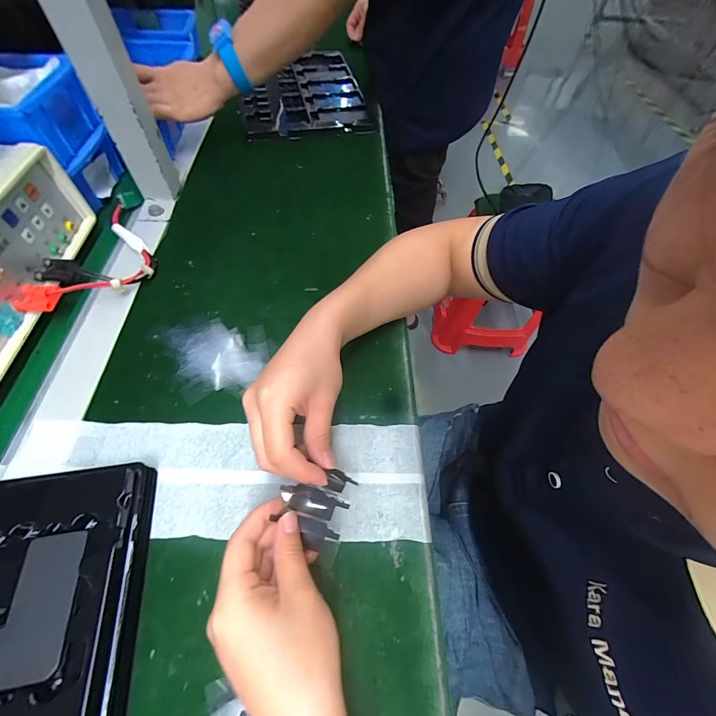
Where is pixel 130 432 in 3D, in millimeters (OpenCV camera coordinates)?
(-199, 65, 278)

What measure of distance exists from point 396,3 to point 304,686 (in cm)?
73.1

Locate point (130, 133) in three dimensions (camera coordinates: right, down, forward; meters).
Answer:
(-0.255, -0.252, 0.356)

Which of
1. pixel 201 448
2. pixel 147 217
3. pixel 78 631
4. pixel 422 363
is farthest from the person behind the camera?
pixel 422 363

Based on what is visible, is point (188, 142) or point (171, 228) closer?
point (171, 228)

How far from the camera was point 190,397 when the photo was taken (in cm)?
29.9

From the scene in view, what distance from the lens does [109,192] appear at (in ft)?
1.396

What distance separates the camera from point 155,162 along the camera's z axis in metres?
0.388

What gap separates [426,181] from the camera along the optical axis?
0.714 meters

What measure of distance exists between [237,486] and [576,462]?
0.834 ft

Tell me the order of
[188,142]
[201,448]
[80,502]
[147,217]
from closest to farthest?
1. [80,502]
2. [201,448]
3. [147,217]
4. [188,142]

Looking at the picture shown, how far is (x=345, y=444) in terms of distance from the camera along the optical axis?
0.941 ft

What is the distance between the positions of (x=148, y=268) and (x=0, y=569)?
28.2 centimetres

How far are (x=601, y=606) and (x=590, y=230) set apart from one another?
0.238 metres

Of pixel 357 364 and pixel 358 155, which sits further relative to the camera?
pixel 358 155

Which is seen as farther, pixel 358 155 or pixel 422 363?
pixel 422 363

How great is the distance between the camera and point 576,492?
23.0 cm

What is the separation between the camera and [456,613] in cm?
35.0

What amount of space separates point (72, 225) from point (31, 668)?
395mm

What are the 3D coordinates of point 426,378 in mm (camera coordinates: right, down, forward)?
(246, 75, 1184)

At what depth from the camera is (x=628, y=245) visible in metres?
0.207

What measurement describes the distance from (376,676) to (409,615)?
4.0 centimetres

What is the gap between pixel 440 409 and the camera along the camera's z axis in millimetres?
1159
